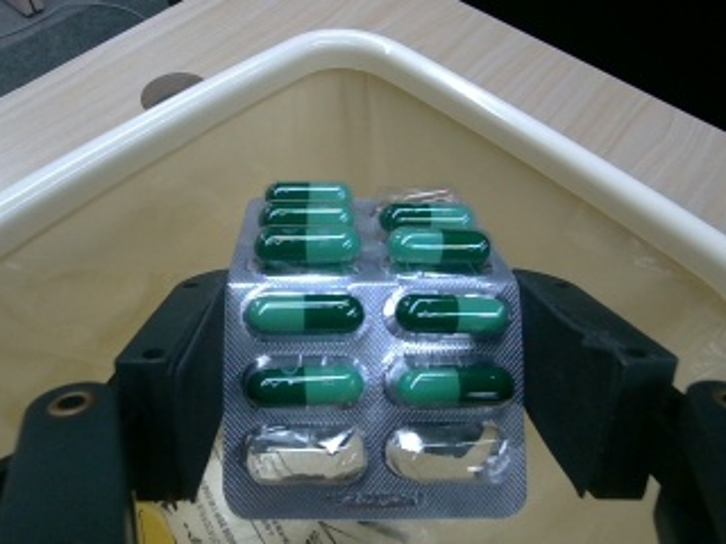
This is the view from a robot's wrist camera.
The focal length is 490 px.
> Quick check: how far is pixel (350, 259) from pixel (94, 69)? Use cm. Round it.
35 centimetres.
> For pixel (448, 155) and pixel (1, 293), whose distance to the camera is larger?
Pixel (448, 155).
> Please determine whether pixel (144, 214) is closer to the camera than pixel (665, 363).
No.
